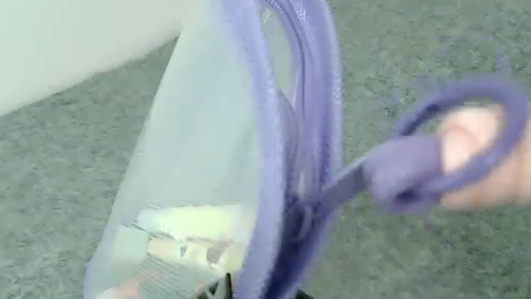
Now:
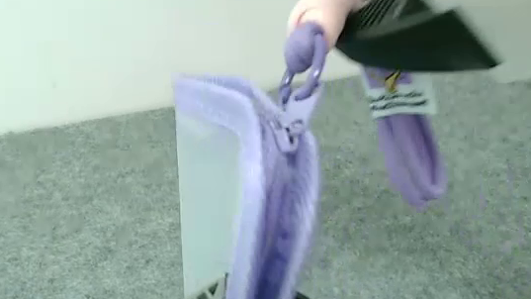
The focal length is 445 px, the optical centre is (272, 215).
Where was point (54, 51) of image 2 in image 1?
out of view
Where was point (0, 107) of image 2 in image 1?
out of view
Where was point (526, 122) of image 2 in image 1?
[469, 16]
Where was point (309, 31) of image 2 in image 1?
moved
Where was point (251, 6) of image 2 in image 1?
out of view
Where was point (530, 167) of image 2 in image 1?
[483, 70]
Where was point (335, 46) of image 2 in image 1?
moved
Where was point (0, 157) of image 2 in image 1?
out of view
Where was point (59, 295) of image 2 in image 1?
out of view
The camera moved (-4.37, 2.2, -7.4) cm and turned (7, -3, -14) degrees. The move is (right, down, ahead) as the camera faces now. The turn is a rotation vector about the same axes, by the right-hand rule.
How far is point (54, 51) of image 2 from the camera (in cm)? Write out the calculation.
In image 1: out of view, so can't triangulate
Depth by eye ≈ 40.4 cm
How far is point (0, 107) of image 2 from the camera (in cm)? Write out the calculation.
In image 1: out of view, so can't triangulate
Depth by eye ≈ 41.6 cm
